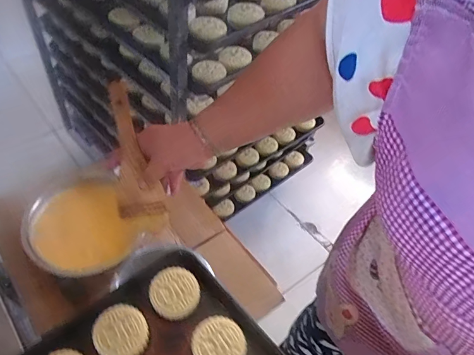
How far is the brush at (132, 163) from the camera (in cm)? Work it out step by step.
Edge pixels: (126, 87), (139, 226)
Actual size parallel to the image plane ≈ 20.2 cm
Apparent size = √((139 - 126)² + (226 - 87)²) = 140 px
Focal length ≈ 370 px
Distance = focal length · actual size / apparent size = 370 · 20.2 / 140 = 53.4 cm
